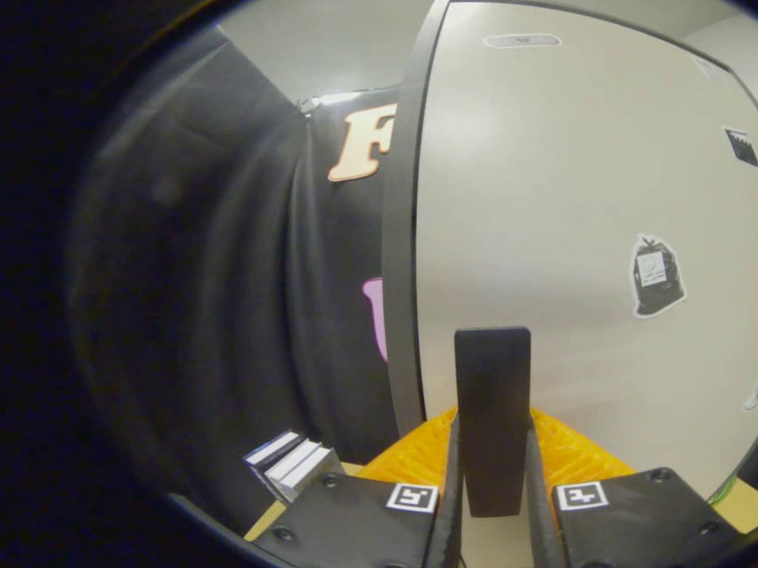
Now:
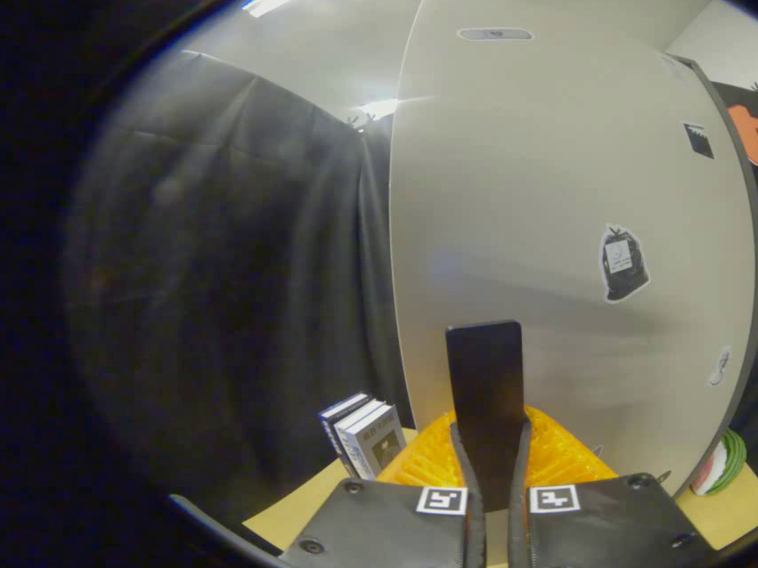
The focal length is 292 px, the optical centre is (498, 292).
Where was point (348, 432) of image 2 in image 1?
[283, 483]
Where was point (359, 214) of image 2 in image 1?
[290, 206]
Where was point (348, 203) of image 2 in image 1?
[279, 194]
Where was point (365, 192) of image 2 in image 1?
[300, 183]
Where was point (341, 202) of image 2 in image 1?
[271, 192]
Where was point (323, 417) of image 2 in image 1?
[250, 463]
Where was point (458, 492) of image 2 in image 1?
on the gripper
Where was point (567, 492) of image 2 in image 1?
on the gripper
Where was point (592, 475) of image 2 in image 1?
on the gripper
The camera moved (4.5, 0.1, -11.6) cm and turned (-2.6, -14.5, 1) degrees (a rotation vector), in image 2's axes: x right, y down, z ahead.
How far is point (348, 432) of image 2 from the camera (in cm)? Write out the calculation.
Same point in image 1: (283, 483)
Lens distortion: too large to triangulate
Depth by eye ≈ 45.8 cm
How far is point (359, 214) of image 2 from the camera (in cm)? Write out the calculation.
Same point in image 1: (290, 206)
Lens distortion: too large to triangulate
Depth by eye ≈ 84.6 cm
